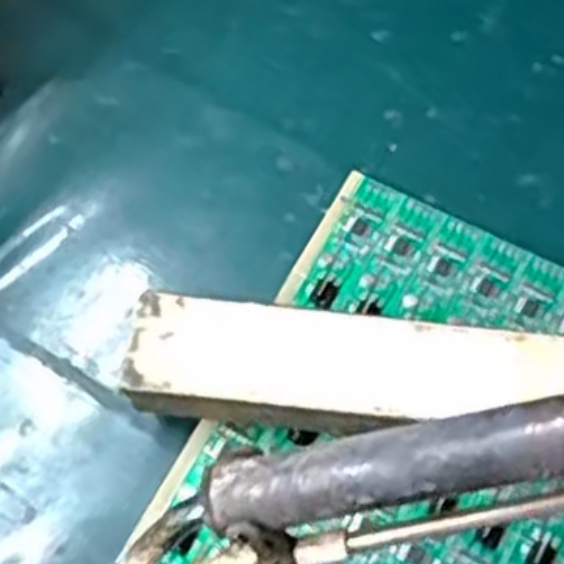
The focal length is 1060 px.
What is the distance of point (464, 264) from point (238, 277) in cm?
6.6

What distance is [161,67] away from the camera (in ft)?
1.125

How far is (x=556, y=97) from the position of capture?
0.338 meters

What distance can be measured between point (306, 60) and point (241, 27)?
1.02 inches

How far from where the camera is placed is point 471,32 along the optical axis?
1.149 ft

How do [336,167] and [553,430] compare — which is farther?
[336,167]

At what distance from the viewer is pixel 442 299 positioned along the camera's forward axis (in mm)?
301

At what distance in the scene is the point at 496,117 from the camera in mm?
336

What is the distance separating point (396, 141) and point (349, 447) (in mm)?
166

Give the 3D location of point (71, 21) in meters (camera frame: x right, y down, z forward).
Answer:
(-0.071, -0.087, 0.353)

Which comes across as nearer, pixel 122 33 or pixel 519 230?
pixel 519 230

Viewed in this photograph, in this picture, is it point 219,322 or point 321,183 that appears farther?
point 321,183

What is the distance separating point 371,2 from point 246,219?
0.094m

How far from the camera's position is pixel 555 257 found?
309 mm

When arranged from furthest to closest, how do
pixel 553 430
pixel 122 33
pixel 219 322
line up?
pixel 122 33 → pixel 219 322 → pixel 553 430

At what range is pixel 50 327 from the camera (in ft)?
1.003

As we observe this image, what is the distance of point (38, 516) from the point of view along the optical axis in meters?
0.284

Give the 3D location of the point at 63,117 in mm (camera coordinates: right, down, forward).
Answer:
(-69, -52, 335)

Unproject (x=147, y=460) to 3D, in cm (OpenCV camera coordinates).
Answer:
(-3.5, 4.7, 29.1)

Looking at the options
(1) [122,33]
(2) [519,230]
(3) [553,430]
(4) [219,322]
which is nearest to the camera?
(3) [553,430]

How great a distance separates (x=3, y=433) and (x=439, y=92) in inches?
6.59

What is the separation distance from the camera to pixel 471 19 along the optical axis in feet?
1.155

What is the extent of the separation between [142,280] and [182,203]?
27 mm
